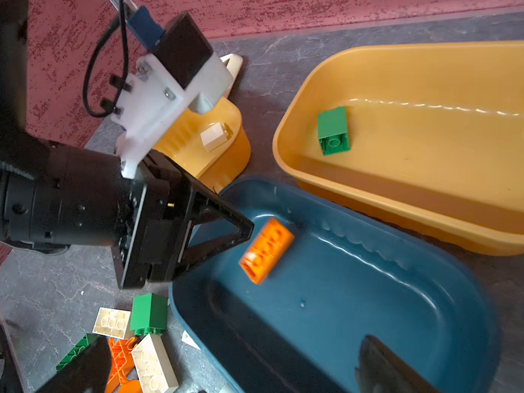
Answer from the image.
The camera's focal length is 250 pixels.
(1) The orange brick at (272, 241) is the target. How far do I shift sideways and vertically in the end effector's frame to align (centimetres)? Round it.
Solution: right by 5 / down by 6
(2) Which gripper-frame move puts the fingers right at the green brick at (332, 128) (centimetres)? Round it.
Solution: right by 12 / up by 4 / forward by 24
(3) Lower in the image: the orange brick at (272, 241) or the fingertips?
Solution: the fingertips
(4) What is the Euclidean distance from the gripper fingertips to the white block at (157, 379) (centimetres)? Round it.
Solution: 24
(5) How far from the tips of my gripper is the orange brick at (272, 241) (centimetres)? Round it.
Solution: 19
